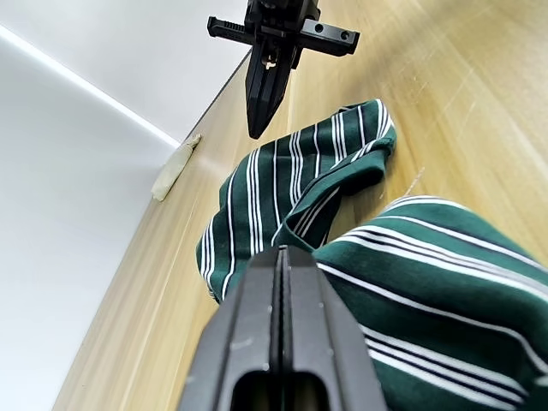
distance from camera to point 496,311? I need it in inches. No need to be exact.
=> 3 inches
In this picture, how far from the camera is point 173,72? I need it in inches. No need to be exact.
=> 31 inches
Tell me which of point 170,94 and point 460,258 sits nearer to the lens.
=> Point 460,258
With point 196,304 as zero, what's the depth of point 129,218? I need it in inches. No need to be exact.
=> 20 inches
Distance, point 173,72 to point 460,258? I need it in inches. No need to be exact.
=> 36 inches
